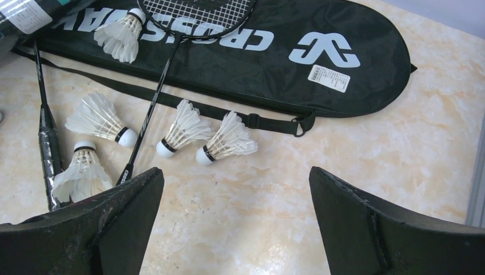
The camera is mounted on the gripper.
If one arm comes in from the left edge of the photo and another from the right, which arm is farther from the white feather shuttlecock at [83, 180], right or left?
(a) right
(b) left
(a) right

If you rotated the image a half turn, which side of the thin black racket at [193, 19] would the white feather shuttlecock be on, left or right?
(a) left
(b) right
(b) right

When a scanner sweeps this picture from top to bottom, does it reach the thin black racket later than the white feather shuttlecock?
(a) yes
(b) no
(b) no

